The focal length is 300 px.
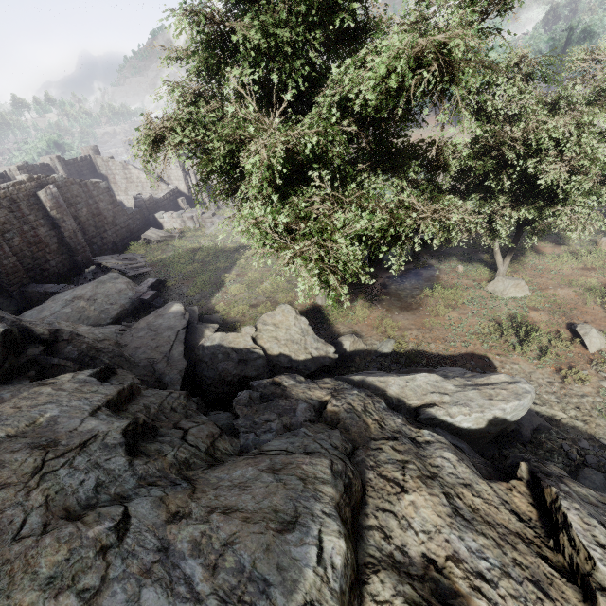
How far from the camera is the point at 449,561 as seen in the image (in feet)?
11.3

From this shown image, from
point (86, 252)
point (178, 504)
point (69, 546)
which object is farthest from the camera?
point (86, 252)

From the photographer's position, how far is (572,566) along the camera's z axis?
361 centimetres

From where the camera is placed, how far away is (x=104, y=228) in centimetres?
2678

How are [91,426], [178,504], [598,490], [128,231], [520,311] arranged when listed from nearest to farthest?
[178,504], [91,426], [598,490], [520,311], [128,231]

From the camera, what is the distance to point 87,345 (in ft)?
30.0

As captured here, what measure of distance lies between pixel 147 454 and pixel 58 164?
38.9 m

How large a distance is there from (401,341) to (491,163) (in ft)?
22.4

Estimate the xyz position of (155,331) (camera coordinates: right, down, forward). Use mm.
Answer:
(-6287, 1233, 12938)

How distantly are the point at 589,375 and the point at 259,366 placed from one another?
413 inches

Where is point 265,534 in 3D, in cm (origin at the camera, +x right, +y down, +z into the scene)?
(-36, 224, 293)

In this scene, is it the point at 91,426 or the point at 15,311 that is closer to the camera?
the point at 91,426

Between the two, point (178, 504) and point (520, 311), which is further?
point (520, 311)

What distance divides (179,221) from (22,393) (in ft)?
93.1

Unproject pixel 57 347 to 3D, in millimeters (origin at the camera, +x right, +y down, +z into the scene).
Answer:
(-7260, 1329, 8953)

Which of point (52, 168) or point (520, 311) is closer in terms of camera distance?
point (520, 311)

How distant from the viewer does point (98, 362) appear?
899 cm

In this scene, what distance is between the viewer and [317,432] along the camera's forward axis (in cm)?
517

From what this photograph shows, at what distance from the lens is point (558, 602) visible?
3.31 metres

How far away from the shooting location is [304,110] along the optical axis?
38.5ft

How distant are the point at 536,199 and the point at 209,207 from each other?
3330 centimetres

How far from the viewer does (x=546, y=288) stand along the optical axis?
44.7 ft

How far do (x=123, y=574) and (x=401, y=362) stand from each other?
33.5 feet
